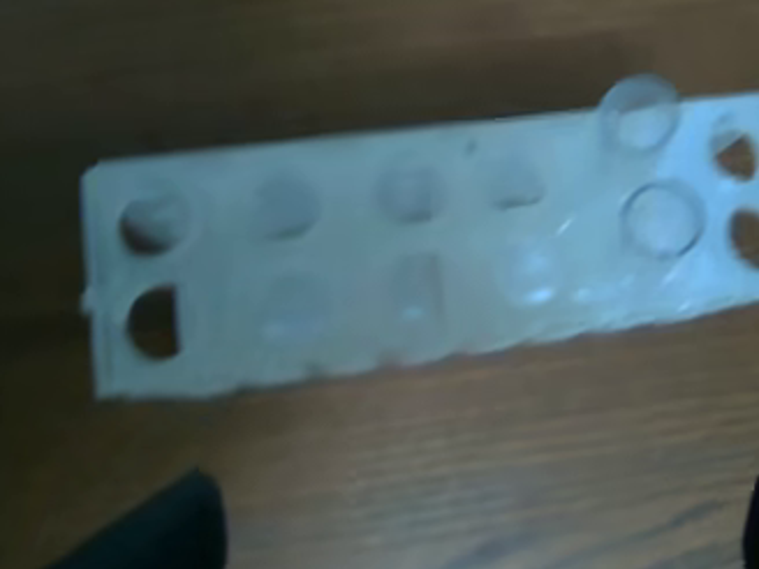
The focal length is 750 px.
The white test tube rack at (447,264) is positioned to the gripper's left.
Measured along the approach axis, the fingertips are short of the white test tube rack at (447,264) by 0.095 meters.
